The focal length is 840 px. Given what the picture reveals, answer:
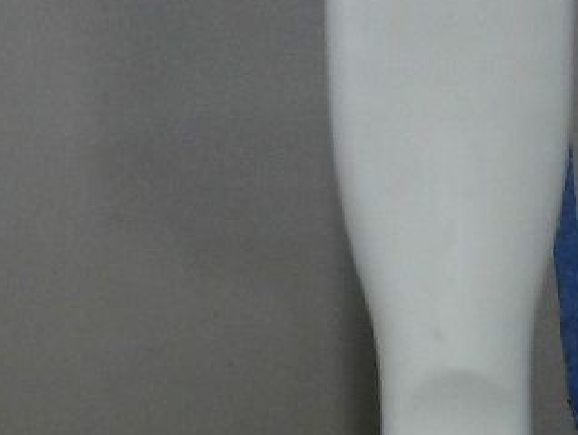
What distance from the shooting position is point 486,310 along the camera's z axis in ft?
0.361

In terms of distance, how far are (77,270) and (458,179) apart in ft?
0.804

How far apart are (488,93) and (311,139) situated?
7.97 inches

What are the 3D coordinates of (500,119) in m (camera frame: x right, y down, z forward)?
(0.028, -0.013, 0.108)

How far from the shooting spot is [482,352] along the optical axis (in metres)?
0.111

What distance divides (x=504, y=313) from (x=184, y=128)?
0.223 meters

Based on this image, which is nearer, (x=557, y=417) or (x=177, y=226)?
(x=557, y=417)

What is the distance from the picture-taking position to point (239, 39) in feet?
1.026

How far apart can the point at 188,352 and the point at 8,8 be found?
0.485 feet

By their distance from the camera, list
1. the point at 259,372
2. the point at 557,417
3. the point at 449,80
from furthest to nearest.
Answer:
the point at 259,372 → the point at 557,417 → the point at 449,80

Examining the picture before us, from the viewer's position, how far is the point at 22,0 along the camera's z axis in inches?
13.00

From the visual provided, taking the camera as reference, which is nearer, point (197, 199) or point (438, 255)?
point (438, 255)

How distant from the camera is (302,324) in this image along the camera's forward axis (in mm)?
312

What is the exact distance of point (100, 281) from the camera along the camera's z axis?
32.8 centimetres

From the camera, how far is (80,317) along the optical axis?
13.00 inches

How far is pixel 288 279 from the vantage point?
0.312 meters

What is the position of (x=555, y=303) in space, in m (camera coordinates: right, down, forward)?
(0.094, 0.030, 0.292)

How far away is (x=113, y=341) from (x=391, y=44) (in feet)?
0.796

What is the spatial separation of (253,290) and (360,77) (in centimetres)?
21.0

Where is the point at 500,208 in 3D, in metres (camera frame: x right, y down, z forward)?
(0.028, -0.001, 0.109)

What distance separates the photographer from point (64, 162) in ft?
1.080

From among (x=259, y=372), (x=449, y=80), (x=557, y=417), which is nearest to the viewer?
(x=449, y=80)

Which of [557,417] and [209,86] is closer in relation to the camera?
[557,417]
